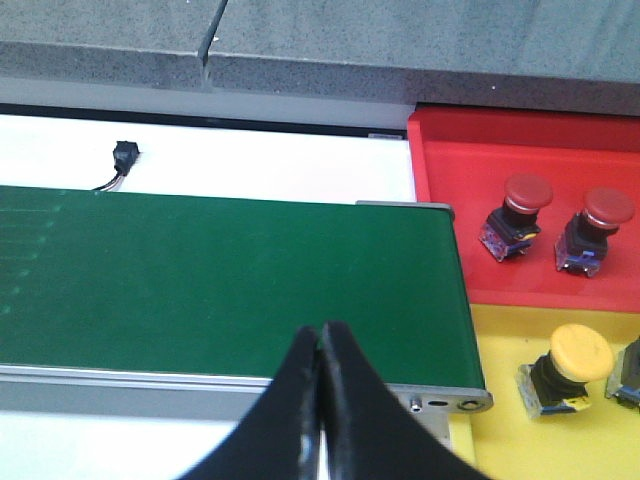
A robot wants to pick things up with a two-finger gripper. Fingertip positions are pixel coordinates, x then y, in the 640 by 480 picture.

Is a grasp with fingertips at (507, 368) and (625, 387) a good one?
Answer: Yes

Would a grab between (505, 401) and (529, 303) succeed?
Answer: No

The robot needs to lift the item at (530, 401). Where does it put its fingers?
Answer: [[525, 339], [605, 406]]

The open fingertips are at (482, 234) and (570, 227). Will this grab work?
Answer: No

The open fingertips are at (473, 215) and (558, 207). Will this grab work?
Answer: Yes

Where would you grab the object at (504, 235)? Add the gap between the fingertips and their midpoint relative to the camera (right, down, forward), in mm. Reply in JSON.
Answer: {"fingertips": [[483, 200], [551, 229]], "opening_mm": 59, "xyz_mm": [171, -12, 424]}

